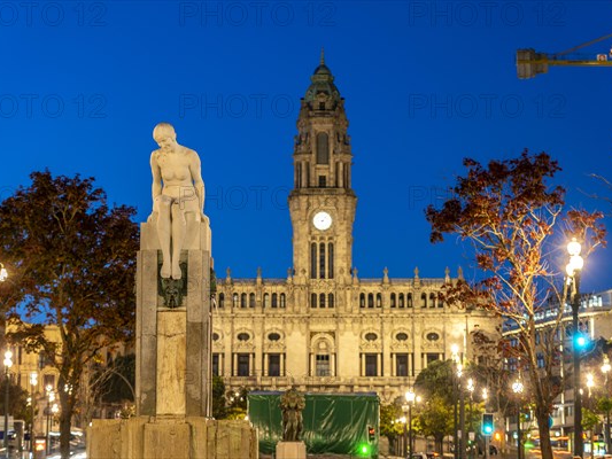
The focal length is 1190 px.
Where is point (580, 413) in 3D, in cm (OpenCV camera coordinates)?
(656, 441, 2864)

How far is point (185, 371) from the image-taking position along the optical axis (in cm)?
1954

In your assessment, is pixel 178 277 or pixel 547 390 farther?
pixel 547 390

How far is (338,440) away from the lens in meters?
53.8

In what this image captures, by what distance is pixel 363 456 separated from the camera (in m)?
52.5

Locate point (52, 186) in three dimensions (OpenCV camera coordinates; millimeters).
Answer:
(-8275, -1404, 38841)

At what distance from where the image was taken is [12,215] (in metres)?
38.8

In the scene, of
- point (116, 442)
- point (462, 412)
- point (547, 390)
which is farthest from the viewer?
point (462, 412)

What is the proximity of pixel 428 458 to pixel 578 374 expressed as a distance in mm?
38268

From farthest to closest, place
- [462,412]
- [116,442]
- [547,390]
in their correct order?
[462,412] → [547,390] → [116,442]

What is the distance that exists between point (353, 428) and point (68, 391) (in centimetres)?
1768

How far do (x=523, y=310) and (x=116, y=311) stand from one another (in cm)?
1304

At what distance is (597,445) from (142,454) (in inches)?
1991

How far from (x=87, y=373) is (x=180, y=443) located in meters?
42.9

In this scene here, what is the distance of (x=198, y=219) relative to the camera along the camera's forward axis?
66.0ft

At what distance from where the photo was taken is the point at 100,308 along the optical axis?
38704mm

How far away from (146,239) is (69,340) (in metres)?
18.5

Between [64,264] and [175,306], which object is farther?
[64,264]

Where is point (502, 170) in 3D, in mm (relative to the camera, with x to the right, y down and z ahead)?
(5549, -1671, 33819)

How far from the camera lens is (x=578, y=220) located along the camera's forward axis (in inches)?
1313

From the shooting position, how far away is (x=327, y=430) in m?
54.0

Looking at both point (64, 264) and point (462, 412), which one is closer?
point (64, 264)

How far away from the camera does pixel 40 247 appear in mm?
38151
